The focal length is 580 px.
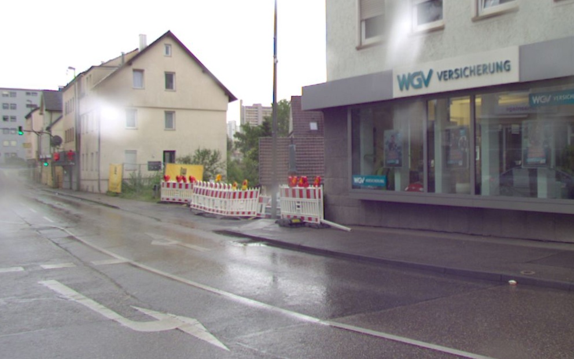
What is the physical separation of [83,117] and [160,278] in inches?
577

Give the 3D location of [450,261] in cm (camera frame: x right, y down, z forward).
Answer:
(277, 134, 963)

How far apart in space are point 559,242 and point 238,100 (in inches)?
1472

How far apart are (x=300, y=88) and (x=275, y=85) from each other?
3.47 m

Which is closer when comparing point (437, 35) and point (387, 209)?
point (437, 35)

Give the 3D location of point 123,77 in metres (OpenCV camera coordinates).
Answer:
(-11.62, -7.16, 42.31)

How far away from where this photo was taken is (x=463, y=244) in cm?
1116

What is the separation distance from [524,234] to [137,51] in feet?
152

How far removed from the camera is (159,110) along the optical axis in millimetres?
43530

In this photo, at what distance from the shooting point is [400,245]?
11.8 m

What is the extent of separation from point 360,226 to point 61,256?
7.06m

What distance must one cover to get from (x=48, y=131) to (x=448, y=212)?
61028 millimetres

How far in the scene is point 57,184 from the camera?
2608 inches

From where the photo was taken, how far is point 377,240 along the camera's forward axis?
41.6ft

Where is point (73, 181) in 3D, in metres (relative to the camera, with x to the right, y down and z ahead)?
(-18.96, 0.13, 53.41)

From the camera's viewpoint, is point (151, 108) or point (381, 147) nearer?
point (381, 147)

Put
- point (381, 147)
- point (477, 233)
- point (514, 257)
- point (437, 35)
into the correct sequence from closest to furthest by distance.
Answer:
point (514, 257) → point (477, 233) → point (437, 35) → point (381, 147)

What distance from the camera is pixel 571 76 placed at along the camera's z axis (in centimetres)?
964

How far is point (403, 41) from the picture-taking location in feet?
44.2

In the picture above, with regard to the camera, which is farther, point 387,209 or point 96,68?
point 96,68

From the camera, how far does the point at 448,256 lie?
10.1 metres

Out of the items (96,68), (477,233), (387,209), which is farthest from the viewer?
(96,68)

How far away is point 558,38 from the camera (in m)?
10.2
